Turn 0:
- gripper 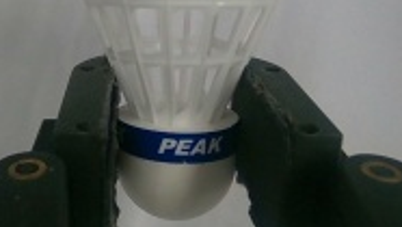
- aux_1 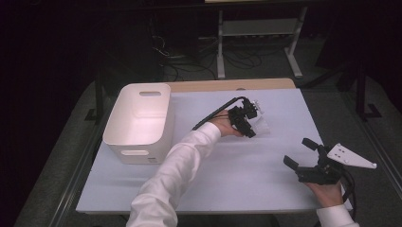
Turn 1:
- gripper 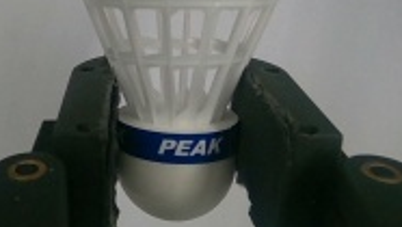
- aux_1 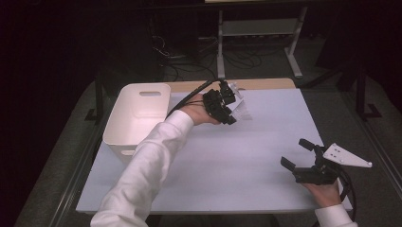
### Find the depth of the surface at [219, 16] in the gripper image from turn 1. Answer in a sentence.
From where the picture was taken, the surface at [219, 16] in the gripper image from turn 1 is about 72 millimeters away.

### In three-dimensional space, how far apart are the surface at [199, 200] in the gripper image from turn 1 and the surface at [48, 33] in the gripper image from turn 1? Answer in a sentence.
distance from the surface at [199, 200] in the gripper image from turn 1 to the surface at [48, 33] in the gripper image from turn 1 is roughly 205 millimeters

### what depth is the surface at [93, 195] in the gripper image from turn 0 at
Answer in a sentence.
The surface at [93, 195] in the gripper image from turn 0 has a depth from the camera of 77 millimeters.

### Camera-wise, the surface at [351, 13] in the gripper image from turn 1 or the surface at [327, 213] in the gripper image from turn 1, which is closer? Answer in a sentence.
In the comparison between the surface at [351, 13] in the gripper image from turn 1 and the surface at [327, 213] in the gripper image from turn 1, the closer to the camera is the surface at [327, 213] in the gripper image from turn 1.

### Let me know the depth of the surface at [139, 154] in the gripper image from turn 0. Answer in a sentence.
The distance between the lens and the surface at [139, 154] in the gripper image from turn 0 is 87 millimeters.

